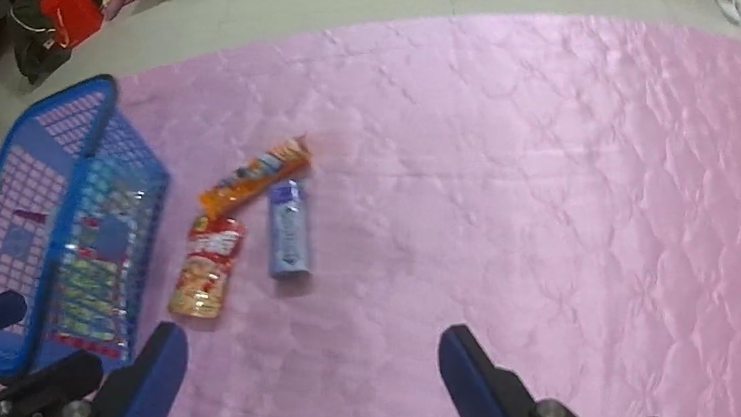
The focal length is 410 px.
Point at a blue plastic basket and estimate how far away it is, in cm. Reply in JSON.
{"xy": [71, 128], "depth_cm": 35.4}
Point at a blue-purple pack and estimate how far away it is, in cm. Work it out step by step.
Pixel: (288, 227)
Edge pixels: (288, 180), (289, 277)
Apparent size = sqrt((289 - 288)^2 + (277 - 180)^2) = 97 px
Actual size ≈ 7.9 cm
Distance = focal length * actual size / apparent size = 410 * 7.9 / 97 = 33.4 cm
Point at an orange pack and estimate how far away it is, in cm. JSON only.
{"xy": [258, 172], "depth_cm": 33.8}
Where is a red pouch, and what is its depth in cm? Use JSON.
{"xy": [207, 265], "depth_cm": 32.4}
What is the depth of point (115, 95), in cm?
29.2
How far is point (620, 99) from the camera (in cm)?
28.5
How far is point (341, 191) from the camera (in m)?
0.33
